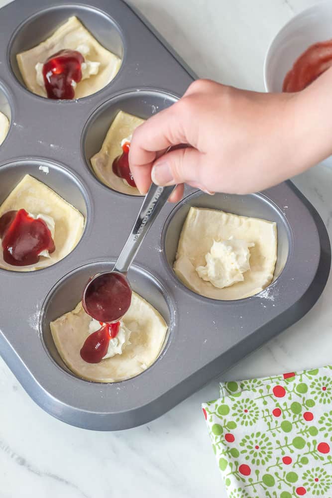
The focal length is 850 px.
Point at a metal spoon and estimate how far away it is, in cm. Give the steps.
Location: (116, 282)
Edges: (96, 318), (162, 187)
Span in the image = sqrt((162 - 96)**2 + (318 - 187)**2) = 147 px
True span ~ 8.8 cm
Distance = focal length * true span / span in the image = 850 * 8.8 / 147 = 50.9 cm
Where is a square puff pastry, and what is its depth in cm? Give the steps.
Location: (118, 363)
Edges: (56, 348), (165, 335)
Span in the image = sqrt((165 - 56)**2 + (348 - 335)**2) = 110 px
True span ~ 6.7 cm
Distance = focal length * true span / span in the image = 850 * 6.7 / 110 = 51.8 cm
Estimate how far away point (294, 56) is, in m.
0.580
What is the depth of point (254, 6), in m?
0.664
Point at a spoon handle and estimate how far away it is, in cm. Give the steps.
Location: (142, 225)
Edges: (118, 271), (162, 187)
Span in the image = sqrt((162 - 118)**2 + (271 - 187)**2) = 95 px
True span ~ 5.4 cm
Distance = focal length * true span / span in the image = 850 * 5.4 / 95 = 48.3 cm
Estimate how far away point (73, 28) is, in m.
0.641
